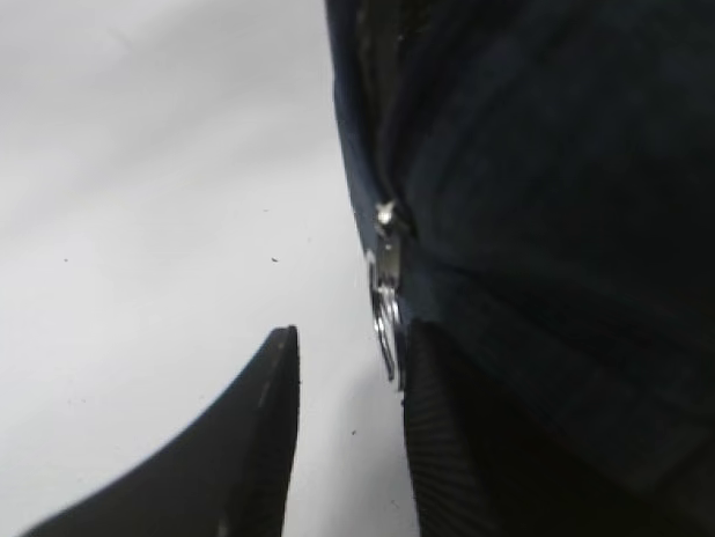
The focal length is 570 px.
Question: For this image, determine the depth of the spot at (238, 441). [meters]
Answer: 0.078

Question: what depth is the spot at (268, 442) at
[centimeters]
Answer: 8.6

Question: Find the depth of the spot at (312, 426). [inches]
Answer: 6.9

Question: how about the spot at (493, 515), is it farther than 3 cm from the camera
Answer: Yes

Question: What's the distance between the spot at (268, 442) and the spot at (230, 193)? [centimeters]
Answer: 16.4

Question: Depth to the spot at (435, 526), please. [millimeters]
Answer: 96

